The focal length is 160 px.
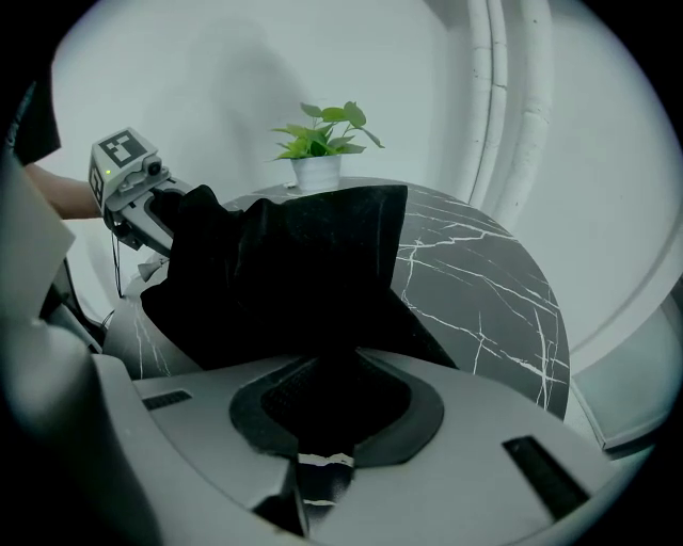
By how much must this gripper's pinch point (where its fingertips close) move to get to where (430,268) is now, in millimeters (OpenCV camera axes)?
(111, -56, 66)

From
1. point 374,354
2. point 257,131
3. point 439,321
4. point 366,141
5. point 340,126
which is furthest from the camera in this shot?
point 366,141

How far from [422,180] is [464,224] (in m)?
0.64

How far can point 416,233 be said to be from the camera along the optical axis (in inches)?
9.08

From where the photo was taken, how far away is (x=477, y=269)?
166mm

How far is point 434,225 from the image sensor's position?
0.25 meters

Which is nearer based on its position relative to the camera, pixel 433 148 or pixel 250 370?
pixel 250 370

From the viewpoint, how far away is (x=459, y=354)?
10.1 cm

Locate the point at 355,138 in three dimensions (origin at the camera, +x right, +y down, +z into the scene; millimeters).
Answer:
(57, -509, 514)

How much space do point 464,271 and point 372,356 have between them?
15.7cm

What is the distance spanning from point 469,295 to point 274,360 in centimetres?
18.0

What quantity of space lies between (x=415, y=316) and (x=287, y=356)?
0.10 metres

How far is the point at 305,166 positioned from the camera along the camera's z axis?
10.69 inches

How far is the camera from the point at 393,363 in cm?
8.0

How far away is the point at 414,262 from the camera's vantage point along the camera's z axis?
0.18 meters

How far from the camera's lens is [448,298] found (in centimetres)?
14.1

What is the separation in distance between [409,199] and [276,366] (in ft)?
1.29

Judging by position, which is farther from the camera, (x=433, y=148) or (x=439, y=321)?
(x=433, y=148)

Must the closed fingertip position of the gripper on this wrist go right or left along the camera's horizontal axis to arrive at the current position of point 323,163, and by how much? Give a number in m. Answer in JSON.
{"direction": "left", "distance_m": 0.025}

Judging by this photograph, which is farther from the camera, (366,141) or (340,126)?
(366,141)

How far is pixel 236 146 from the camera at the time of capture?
400mm

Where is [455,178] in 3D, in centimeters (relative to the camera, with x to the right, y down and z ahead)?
(42.5, -34.4, 47.9)

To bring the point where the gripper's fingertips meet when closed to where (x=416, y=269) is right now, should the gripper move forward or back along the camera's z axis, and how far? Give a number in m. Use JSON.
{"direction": "forward", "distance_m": 0.066}

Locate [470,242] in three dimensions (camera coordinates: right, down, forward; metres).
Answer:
(0.199, -0.044, 0.208)

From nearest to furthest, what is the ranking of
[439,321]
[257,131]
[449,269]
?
[439,321]
[449,269]
[257,131]

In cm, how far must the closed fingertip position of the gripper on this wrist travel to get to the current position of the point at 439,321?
9.4

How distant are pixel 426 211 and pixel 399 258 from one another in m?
0.18
